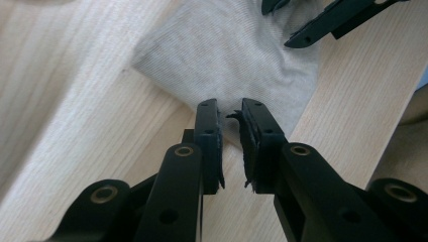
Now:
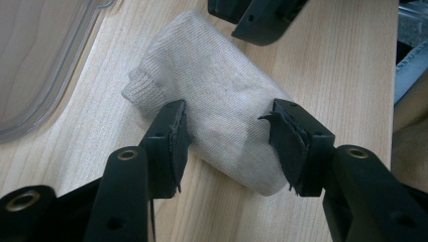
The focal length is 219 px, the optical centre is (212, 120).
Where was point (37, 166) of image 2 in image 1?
[62, 35]
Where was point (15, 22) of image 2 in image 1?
out of view
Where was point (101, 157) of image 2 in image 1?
[128, 45]
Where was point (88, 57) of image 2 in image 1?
out of view
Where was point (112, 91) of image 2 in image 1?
out of view
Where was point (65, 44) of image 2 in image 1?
out of view
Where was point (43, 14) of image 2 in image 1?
out of view
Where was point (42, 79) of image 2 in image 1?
out of view
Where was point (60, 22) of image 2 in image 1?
out of view
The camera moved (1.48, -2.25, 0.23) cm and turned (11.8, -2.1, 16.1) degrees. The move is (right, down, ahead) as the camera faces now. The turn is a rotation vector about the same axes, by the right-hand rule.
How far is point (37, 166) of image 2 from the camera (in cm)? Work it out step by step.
Same point in image 1: (62, 35)
Lens distortion: small
Without the rotation = (62, 35) rotated by (-11.8, 2.1, -16.1) degrees = (68, 125)
Disparity in y = 125 − 166 = -41 px
Pixels from centre = 125 − 120 = 5 px
Depth = (focal length × move down − pixels from centre × move ahead) / disparity = (219 × (-2.25) − 5 × 0.23) / (-41) = (-492.75 − 1.15) / (-41) = -493.9 / (-41) = 12.0 cm
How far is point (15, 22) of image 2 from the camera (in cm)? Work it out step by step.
Same point in image 1: out of view, so can't triangulate
Estimated depth ≈ 13.3 cm
